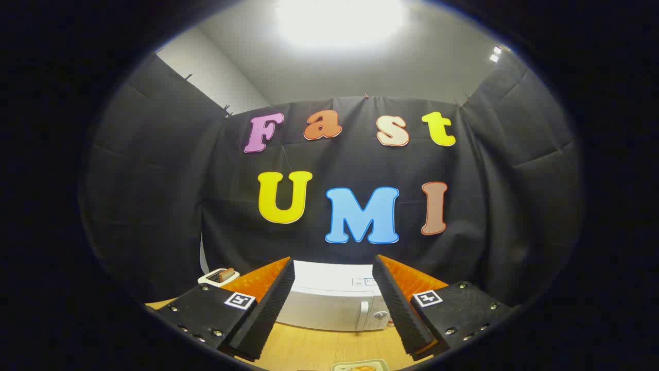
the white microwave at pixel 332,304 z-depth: 38.8 cm
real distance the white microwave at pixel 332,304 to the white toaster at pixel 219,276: 45.5 cm
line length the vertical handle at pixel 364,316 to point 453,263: 58.8 cm
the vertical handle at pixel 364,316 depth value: 37.4 cm
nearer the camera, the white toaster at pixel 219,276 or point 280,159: the white toaster at pixel 219,276
